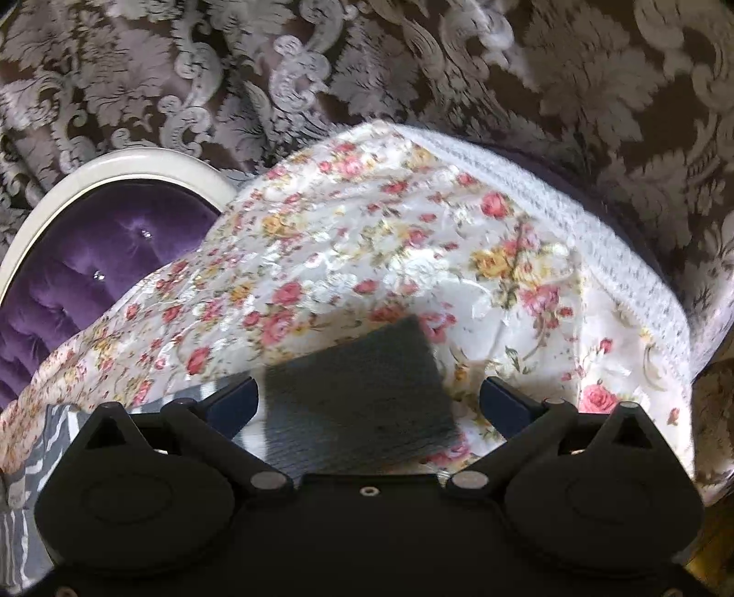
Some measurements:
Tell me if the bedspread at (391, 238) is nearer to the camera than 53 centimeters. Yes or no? Yes
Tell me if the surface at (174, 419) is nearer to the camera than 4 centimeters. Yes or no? No
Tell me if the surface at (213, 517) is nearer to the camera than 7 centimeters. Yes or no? Yes
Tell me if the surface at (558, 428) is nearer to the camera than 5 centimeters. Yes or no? No
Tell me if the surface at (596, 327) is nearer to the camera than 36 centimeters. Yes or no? Yes
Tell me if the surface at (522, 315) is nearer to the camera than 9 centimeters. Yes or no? No
